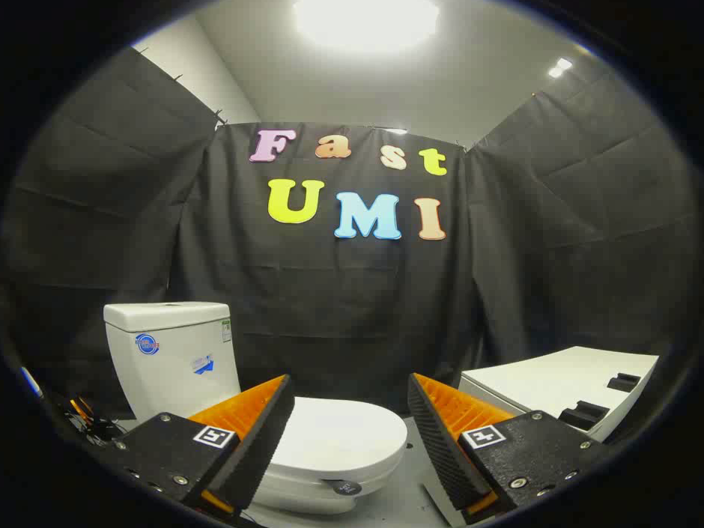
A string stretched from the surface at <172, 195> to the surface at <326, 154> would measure 39in.
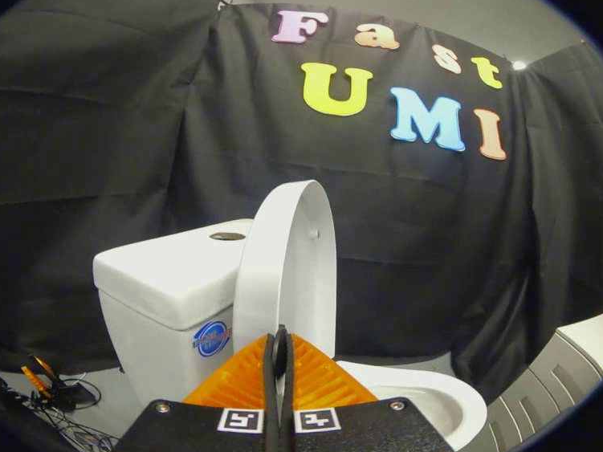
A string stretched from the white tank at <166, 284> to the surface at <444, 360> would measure 55in.
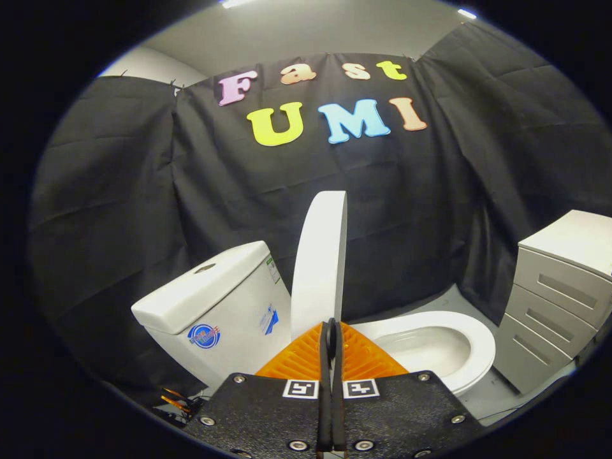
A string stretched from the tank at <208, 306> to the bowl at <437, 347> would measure 20in.
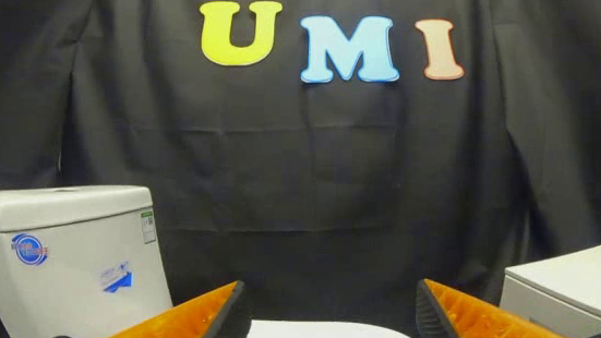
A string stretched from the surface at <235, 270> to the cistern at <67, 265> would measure 31in.
